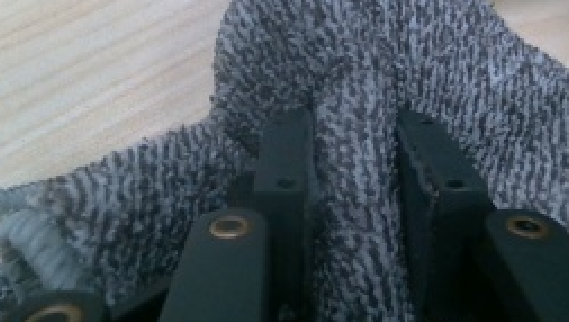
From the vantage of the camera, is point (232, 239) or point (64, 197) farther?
point (64, 197)

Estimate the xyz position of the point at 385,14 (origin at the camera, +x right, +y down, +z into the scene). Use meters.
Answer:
(0.019, -0.028, 0.090)

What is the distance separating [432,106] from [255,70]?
0.03m

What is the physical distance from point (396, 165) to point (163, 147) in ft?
0.14

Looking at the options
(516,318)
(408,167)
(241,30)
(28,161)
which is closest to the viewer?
(516,318)

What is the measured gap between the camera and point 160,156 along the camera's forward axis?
0.09 m

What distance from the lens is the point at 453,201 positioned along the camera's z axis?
2.57 inches

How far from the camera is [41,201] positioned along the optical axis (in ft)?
0.29

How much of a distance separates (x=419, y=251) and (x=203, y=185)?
0.04 m

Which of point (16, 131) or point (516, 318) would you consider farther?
point (16, 131)

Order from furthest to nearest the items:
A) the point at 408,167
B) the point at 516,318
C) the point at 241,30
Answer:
the point at 241,30
the point at 408,167
the point at 516,318

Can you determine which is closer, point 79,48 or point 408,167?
point 408,167

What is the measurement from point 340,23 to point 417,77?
0.057ft

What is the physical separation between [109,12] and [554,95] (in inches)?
4.56

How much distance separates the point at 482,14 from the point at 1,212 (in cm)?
11.2

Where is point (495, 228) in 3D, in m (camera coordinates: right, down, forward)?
(0.027, 0.009, 0.062)

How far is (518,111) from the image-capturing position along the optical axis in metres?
0.09

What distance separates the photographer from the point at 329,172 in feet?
0.26

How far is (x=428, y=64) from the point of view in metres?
0.09

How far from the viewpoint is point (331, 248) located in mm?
74

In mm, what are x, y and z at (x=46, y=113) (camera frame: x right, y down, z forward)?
(-61, -12, 126)

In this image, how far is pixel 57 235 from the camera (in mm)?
86

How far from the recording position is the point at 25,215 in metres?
0.09
